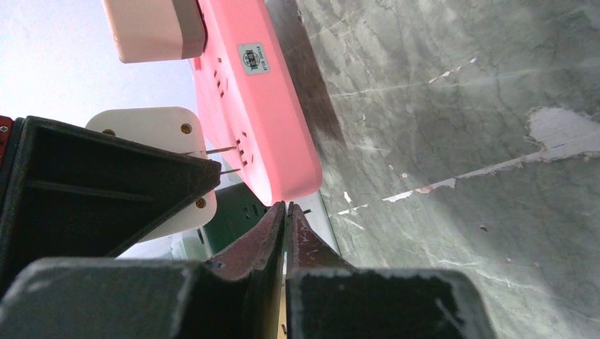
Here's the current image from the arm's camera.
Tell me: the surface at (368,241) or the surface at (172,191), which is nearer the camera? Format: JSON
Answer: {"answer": "surface at (172,191)"}
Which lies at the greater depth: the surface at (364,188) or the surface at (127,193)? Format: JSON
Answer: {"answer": "surface at (364,188)"}
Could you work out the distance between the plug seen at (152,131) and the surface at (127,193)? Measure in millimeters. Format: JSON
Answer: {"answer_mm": 35}
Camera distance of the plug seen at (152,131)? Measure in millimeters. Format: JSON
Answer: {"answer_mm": 150}
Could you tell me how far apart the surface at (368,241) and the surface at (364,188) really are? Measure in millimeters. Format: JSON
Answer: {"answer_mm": 37}
